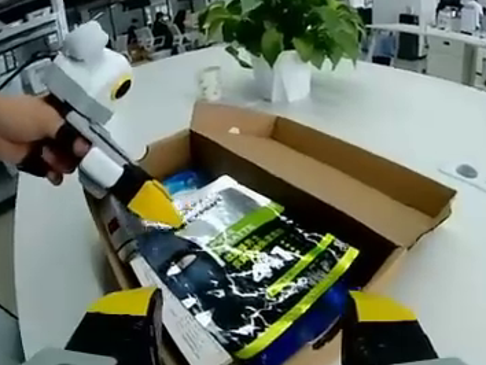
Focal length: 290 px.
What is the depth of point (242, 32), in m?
0.594
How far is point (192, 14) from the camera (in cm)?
569.5
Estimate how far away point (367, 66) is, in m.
1.008
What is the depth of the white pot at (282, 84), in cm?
71.2
